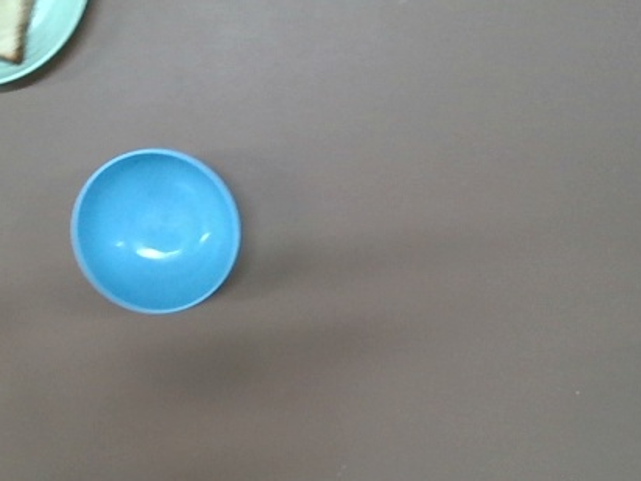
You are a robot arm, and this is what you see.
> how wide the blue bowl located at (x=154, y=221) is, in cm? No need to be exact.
About 14 cm
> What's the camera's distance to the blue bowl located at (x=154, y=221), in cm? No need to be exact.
About 52 cm
